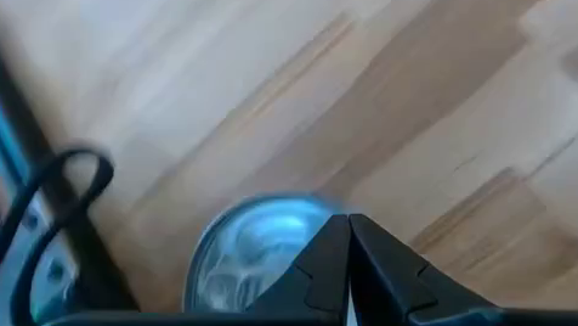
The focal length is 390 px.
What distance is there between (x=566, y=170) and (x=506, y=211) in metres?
0.03

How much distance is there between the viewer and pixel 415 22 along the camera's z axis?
0.562 ft

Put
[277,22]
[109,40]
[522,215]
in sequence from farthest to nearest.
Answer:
[109,40] → [277,22] → [522,215]

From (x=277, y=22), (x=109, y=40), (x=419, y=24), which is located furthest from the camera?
(x=109, y=40)

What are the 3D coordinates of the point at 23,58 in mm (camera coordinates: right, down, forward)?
(-165, -65, 255)

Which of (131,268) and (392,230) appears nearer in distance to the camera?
(392,230)

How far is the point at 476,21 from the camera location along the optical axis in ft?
0.53

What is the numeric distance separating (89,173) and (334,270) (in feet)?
0.65

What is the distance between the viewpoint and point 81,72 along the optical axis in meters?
0.24

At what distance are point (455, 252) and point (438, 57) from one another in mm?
83

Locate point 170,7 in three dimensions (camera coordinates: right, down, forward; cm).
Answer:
(-6.4, -8.4, 21.9)

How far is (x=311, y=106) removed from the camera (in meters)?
0.18

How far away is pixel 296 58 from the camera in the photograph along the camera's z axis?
190 millimetres

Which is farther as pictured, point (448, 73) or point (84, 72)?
point (84, 72)

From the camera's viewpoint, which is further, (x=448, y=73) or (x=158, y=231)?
(x=158, y=231)

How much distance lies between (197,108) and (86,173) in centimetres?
7.7

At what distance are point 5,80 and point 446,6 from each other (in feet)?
0.83

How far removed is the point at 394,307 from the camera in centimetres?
6.4

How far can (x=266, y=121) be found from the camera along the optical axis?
19.3 centimetres

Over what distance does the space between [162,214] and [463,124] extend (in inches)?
6.05

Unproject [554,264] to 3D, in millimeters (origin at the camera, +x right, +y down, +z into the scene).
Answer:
(103, 39, 144)

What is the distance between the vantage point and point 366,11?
0.590 feet

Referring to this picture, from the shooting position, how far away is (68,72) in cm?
24.1
